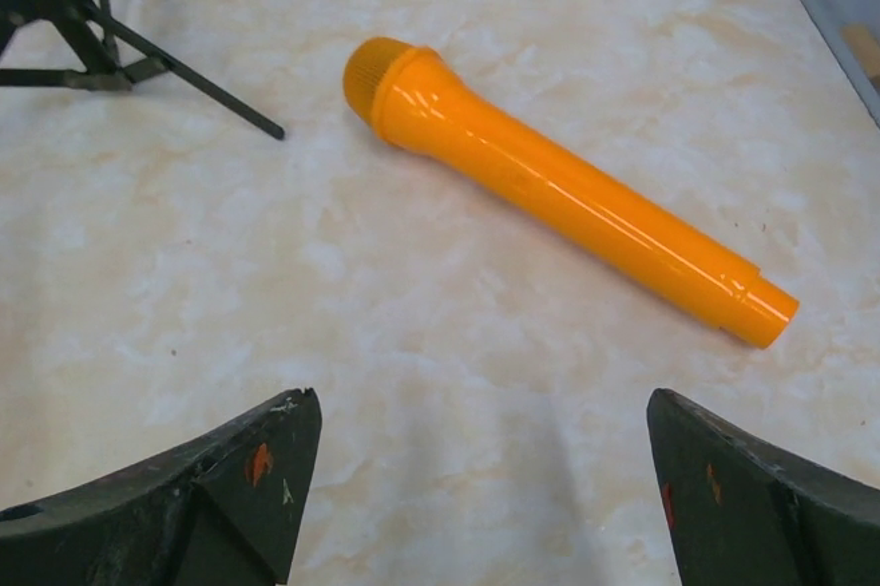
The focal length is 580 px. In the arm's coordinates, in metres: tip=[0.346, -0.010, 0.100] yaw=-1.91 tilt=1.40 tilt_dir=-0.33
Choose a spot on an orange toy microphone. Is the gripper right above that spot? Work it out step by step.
Orange toy microphone: pixel (413, 101)
Where the gripper would land: (490, 491)
Gap right in the picture ≈ -0.034 m
Gap up in the picture ≈ 0.164 m
Picture right, in the arm's axes = (cos(yaw), sin(yaw)) = (cos(-1.91), sin(-1.91)) = (-0.333, -0.943)
Picture up, in the arm's axes = (-sin(yaw), cos(yaw)) = (0.943, -0.333)
Move = gap right × picture right + gap up × picture up = -0.034 × (-0.333, -0.943) + 0.164 × (0.943, -0.333) = (0.166, -0.023) m
New position = tip + move = (0.346, -0.010) + (0.166, -0.023) = (0.512, -0.033) m
Distance to move = √(0.166² + (-0.023)²) = 0.168 m
Lined up (within 0.02 m)? 0.168 ≥ 0.02, so no
